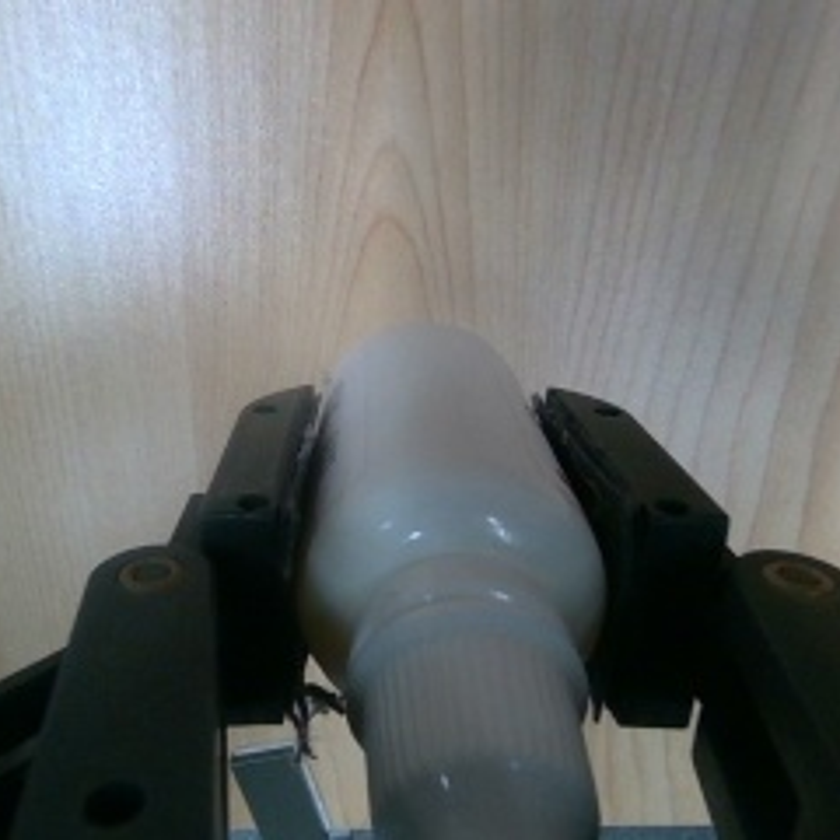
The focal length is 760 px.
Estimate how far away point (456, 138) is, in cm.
16.2
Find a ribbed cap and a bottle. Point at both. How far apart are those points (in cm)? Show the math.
Ribbed cap: at (470, 673), depth ≈ 6.2 cm
Bottle: at (453, 575), depth ≈ 6.9 cm
Difference in the image plane ≈ 0.6 cm
Depth difference = 6.9 − 6.2 = 0.7 cm
Straight-line distance = √(difference in the image plane² + depth difference²) = √(0.6² + 0.7²) = 0.9 cm
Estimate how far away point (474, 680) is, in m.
0.061
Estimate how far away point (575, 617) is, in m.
0.075
